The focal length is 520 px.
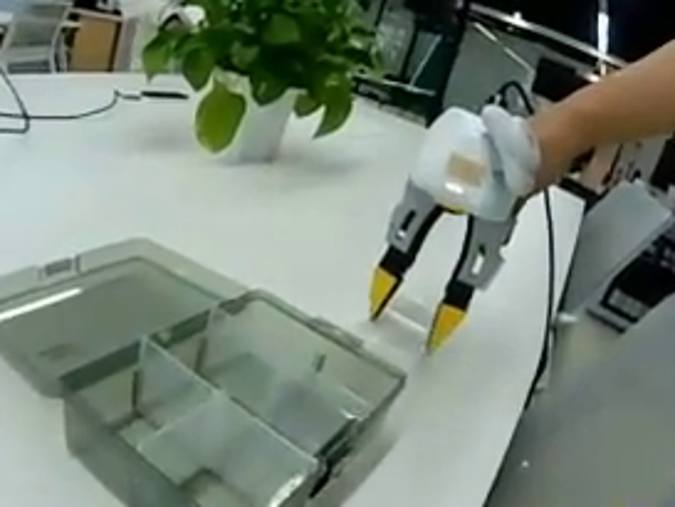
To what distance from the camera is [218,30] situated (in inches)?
27.35

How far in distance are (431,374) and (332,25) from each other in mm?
532

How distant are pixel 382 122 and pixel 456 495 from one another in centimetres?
154.0

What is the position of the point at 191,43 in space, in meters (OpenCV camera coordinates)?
(-0.206, -0.310, 0.695)

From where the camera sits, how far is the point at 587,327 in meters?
2.608

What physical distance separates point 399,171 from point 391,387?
0.818 m

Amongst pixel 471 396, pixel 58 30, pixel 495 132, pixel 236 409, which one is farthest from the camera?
pixel 58 30

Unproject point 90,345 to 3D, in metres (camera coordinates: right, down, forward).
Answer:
(-0.140, 0.050, 0.269)

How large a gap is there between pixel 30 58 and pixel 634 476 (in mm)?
3295

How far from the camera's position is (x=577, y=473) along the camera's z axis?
272 mm

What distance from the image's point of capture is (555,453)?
310 millimetres

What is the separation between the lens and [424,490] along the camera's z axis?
0.288 metres

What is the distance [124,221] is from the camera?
488 millimetres

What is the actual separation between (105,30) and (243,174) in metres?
4.427

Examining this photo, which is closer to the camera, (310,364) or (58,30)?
(310,364)

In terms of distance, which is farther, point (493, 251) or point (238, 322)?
point (493, 251)

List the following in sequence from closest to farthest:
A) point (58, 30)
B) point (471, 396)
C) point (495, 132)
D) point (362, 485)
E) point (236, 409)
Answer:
point (236, 409) < point (362, 485) < point (495, 132) < point (471, 396) < point (58, 30)

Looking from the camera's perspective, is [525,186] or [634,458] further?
[525,186]

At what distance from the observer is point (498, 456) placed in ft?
1.106

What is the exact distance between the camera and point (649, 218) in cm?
109.2

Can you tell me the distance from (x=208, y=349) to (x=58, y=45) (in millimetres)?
3286

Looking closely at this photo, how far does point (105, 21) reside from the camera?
13.557 ft

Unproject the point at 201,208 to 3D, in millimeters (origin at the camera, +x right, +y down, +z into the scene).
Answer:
(-153, -52, 574)
